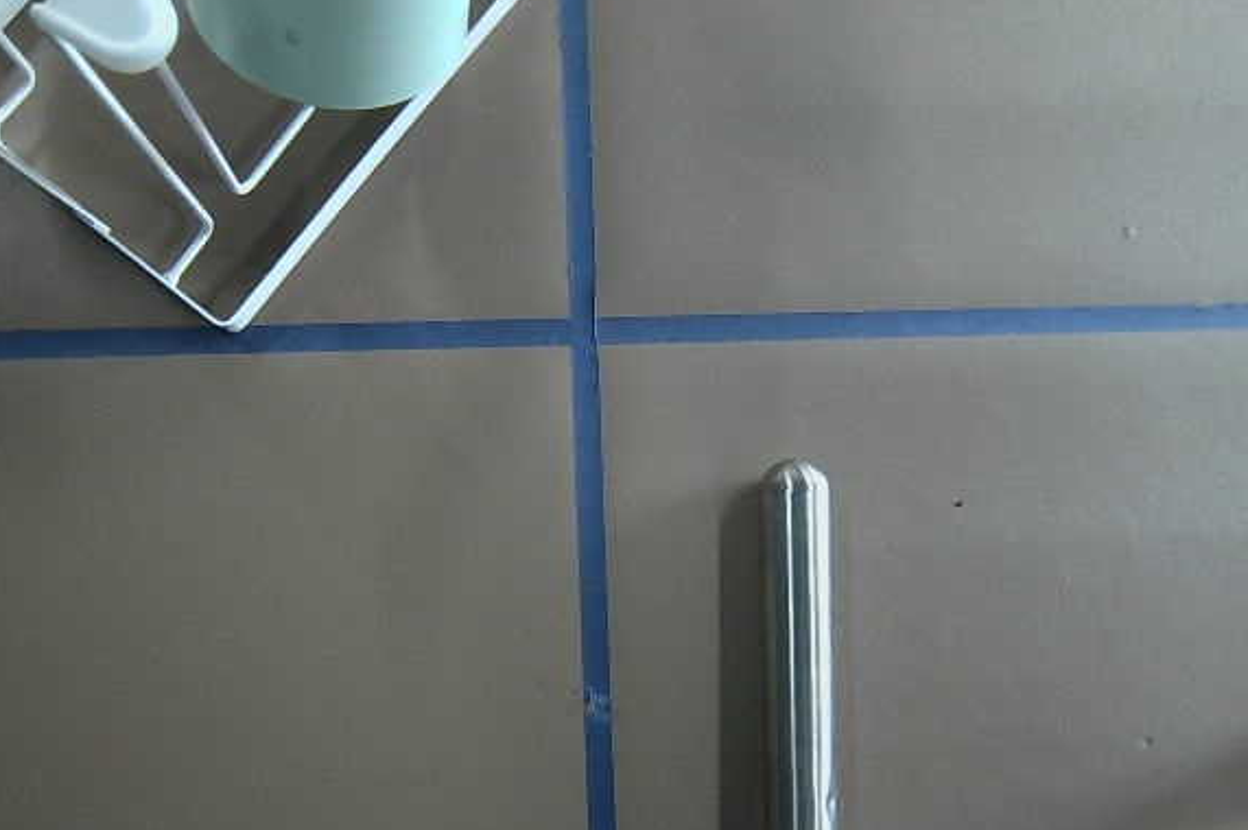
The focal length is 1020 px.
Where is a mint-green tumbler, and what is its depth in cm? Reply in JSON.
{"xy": [326, 36], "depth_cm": 24.7}
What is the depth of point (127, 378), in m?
0.350
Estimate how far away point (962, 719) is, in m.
0.372
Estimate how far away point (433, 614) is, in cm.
35.7
